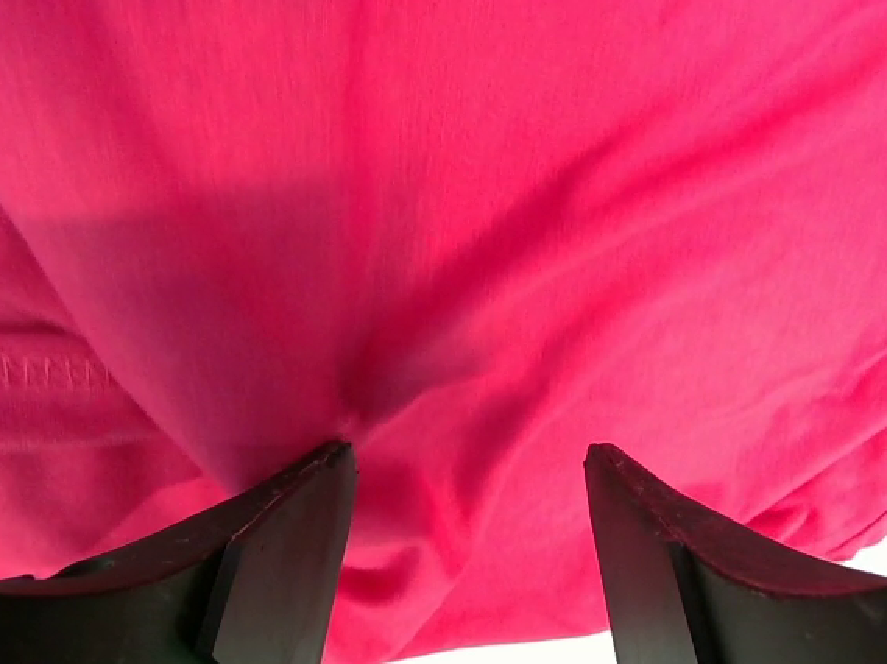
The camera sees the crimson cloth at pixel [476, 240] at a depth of 135 millimeters.
